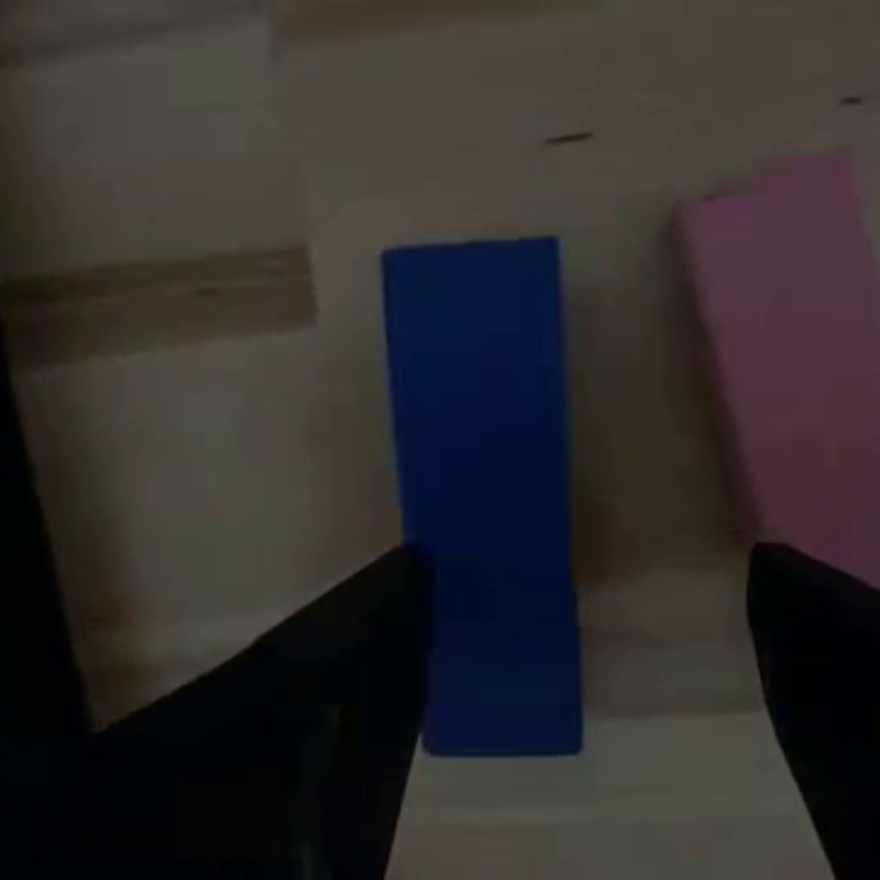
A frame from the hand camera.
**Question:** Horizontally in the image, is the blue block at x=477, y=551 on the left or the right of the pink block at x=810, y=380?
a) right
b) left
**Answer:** b

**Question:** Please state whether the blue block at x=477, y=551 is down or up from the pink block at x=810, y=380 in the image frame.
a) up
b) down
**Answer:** b

